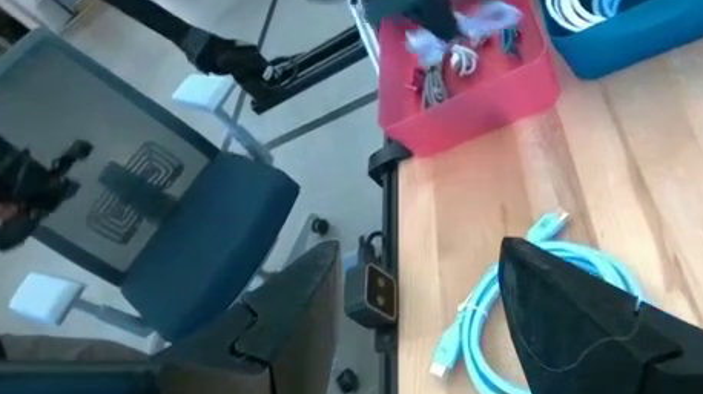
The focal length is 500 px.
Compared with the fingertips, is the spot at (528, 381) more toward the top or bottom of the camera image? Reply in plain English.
The spot at (528, 381) is closer to the bottom edge than the fingertips.

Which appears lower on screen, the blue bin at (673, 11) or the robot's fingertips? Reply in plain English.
The robot's fingertips are lower in the image.

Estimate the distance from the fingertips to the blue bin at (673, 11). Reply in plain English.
Distance from the fingertips to the blue bin at (673, 11): 42.1 cm.

